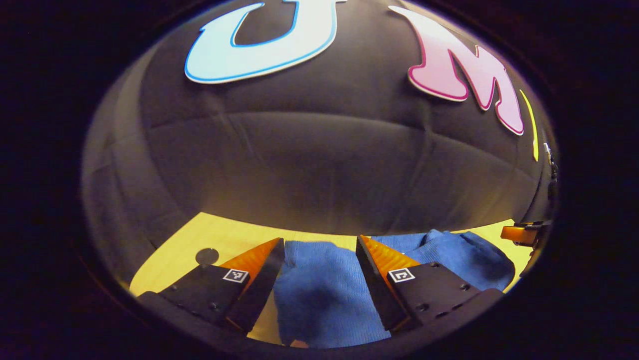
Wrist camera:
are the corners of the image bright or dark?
the corners are dark, with the view showing only inside a rounded fisheye area.
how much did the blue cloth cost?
i can't tell what the cloth cost from a photo.
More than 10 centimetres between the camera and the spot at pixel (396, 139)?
yep
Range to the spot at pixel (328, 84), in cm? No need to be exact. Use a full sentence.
The picture puts the spot at pixel (328, 84) at a depth of 19 centimetres.
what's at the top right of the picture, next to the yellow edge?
it's a big pink letter m with a darker pink outline.
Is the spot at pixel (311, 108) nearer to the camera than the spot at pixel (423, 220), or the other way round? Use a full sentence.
When the spot at pixel (423, 220) and the spot at pixel (311, 108) are compared by distance to the camera, the closer is the spot at pixel (311, 108).
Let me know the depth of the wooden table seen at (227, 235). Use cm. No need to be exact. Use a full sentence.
The range from the camera to the wooden table seen at (227, 235) is 29 centimetres.
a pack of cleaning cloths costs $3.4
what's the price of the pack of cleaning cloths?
$3.4
